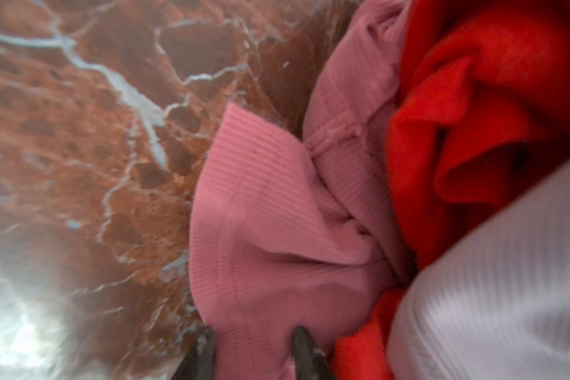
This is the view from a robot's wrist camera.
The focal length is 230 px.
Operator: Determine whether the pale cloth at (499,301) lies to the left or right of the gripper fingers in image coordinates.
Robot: right
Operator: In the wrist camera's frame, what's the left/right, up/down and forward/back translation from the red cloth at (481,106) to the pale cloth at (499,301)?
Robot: 0.01 m to the right, 0.04 m down, 0.00 m forward
